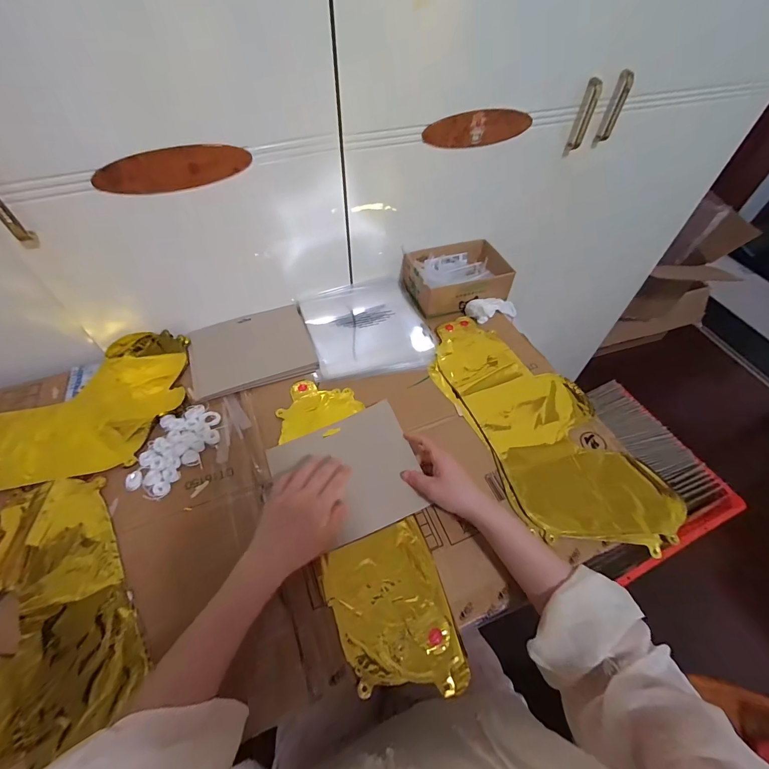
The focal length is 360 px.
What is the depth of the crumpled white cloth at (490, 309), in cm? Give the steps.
Edge pixels: (465, 314), (514, 305)
True size ≈ 9.7 cm
Apparent size = sqrt((514 - 465)^2 + (314 - 305)^2) = 50 px
Distance from the camera = focal length * true size / apparent size = 360 * 9.7 / 50 = 69.8 cm
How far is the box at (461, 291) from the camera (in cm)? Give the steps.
Edge pixels: (404, 288), (510, 265)
True size ≈ 21.6 cm
Apparent size = sqrt((510 - 404)^2 + (288 - 265)^2) = 108 px
Distance from the camera = focal length * true size / apparent size = 360 * 21.6 / 108 = 72.0 cm
